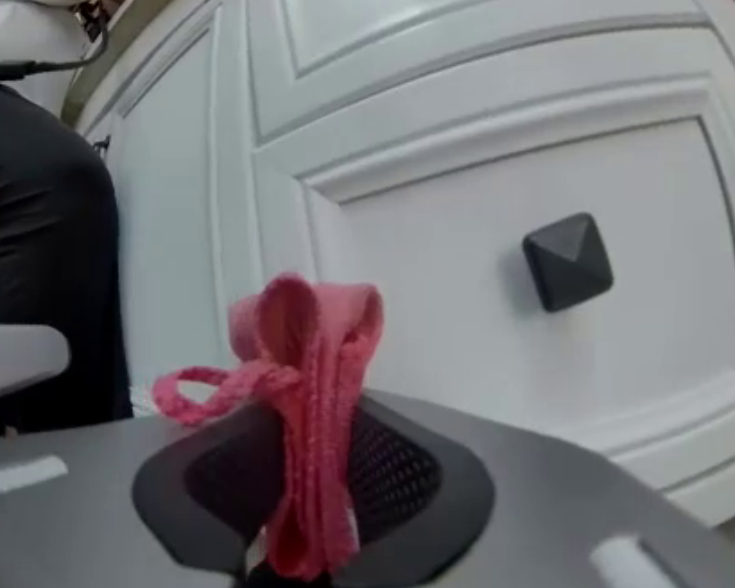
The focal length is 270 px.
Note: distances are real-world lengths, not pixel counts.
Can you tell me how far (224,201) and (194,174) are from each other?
0.178ft

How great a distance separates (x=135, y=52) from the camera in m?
0.20

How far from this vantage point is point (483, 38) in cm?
9.4

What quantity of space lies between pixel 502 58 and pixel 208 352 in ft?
0.80

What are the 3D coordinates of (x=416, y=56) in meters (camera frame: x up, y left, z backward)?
(0.116, -0.029, -0.106)

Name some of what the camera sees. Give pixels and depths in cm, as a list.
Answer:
- cloth (309, 402): 8.5 cm

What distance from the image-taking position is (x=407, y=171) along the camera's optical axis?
115mm

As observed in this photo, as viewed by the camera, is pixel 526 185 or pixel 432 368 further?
pixel 432 368

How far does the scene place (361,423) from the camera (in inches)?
3.51

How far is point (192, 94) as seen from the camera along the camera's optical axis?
16.7 cm

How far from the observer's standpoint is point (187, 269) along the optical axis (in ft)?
0.58

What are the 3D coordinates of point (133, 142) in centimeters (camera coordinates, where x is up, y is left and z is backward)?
(16.8, 26.5, -20.9)

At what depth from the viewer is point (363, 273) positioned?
0.13 metres

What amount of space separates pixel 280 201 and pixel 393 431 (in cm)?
12.1

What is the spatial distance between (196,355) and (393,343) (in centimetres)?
14.7

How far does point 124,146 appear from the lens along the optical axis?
0.717 feet

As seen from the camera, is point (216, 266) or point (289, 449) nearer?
point (289, 449)

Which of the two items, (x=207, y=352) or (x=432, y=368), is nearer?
(x=432, y=368)
